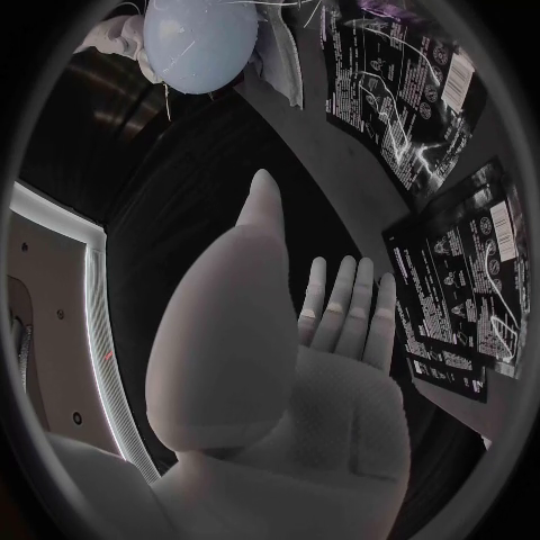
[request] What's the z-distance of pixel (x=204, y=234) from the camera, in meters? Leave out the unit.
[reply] 0.748
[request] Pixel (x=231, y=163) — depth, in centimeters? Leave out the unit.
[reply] 78.2
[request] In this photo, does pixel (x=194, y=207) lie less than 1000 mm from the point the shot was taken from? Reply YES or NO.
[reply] YES
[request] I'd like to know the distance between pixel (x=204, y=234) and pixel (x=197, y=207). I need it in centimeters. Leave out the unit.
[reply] 15.5
